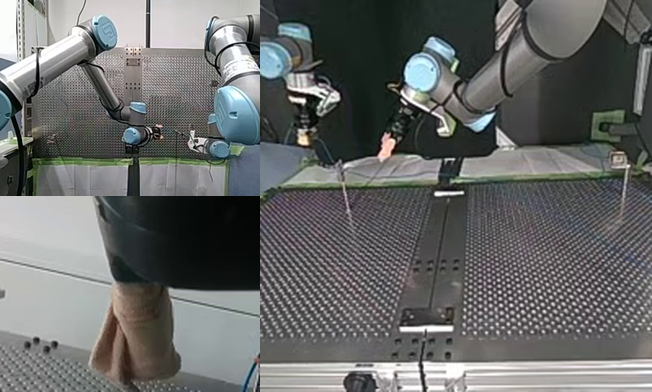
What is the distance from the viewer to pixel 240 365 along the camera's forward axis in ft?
3.553

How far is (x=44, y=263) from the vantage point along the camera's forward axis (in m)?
1.290

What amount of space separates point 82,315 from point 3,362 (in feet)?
1.874

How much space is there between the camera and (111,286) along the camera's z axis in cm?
123.6

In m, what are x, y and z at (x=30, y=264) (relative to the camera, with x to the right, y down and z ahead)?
(-0.243, -0.070, 1.267)

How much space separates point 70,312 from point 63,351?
498 millimetres

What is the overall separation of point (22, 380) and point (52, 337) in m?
0.634

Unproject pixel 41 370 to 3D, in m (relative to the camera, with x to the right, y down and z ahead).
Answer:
(-0.119, 0.105, 0.675)

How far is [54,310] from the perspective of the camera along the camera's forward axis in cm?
126.1

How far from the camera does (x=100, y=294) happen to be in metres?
1.242

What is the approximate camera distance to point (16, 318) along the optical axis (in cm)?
127.7

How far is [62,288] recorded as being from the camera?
1.257 meters

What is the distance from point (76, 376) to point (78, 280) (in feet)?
1.970

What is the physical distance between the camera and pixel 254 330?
113.1cm

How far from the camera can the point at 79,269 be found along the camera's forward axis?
1.275m

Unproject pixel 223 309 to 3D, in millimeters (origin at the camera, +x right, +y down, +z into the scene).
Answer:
(227, 35, 1163)
